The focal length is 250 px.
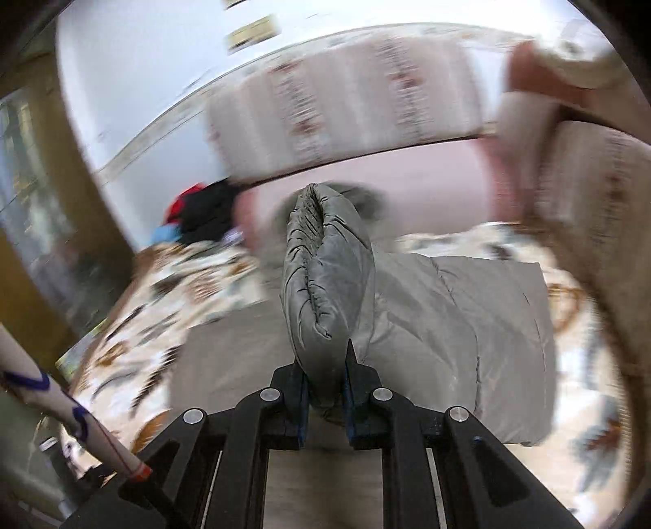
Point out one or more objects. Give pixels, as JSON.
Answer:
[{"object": "sleeve", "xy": [326, 277]}]

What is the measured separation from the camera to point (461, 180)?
519 millimetres

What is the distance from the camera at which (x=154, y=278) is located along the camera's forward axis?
750mm

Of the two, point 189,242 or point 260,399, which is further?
point 189,242

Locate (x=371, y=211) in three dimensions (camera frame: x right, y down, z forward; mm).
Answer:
(98, -135, 471)

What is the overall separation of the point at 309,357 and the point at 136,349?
669mm

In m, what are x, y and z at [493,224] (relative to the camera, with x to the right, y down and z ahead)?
(0.434, -0.142, 0.515)

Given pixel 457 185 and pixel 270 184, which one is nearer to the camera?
pixel 457 185

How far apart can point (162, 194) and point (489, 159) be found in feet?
4.237

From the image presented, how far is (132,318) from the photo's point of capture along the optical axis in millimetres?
646

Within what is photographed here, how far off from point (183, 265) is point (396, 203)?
0.669m

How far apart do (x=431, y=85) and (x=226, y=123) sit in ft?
1.844

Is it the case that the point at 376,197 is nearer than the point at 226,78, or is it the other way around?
the point at 376,197

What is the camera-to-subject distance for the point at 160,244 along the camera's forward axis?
844mm

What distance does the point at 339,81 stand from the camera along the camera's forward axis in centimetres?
47.9

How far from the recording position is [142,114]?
70.7 cm

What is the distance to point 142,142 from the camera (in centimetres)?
79.1

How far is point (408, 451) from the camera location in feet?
0.173
